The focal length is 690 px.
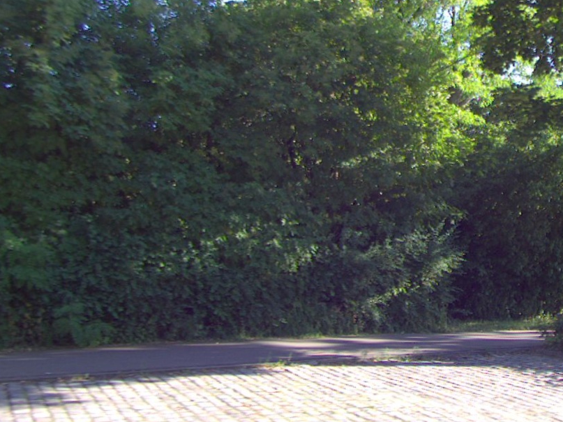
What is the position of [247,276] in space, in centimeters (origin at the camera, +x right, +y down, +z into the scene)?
(-58, 114, 1253)

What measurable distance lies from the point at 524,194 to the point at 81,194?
34.9 feet

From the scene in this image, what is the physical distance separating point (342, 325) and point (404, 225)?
270 cm

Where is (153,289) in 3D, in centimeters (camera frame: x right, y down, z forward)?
(-213, 130, 1196)

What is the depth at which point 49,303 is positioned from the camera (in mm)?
11459

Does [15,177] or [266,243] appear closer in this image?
[15,177]

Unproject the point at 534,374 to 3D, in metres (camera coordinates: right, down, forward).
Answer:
(3.54, 2.20, 9.18)

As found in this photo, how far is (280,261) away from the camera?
41.6 feet

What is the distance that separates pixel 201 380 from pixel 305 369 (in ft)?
5.22

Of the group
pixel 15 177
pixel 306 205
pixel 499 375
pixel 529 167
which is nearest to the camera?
pixel 499 375

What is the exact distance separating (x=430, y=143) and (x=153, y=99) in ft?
21.3

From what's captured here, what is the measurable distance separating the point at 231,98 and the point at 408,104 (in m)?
4.58

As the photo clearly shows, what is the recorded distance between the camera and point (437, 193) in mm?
15261

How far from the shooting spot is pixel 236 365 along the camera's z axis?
9765 mm

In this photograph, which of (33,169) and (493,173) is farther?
(493,173)

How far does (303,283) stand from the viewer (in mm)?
13133

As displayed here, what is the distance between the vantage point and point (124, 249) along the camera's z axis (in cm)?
1180

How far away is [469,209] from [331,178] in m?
4.92

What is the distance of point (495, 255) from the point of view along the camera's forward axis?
17528mm

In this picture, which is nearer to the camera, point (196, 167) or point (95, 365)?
point (95, 365)

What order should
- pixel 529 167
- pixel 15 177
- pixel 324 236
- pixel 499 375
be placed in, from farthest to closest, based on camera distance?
1. pixel 529 167
2. pixel 324 236
3. pixel 15 177
4. pixel 499 375

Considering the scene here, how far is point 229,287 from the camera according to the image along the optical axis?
1255cm

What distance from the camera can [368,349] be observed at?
1106 centimetres
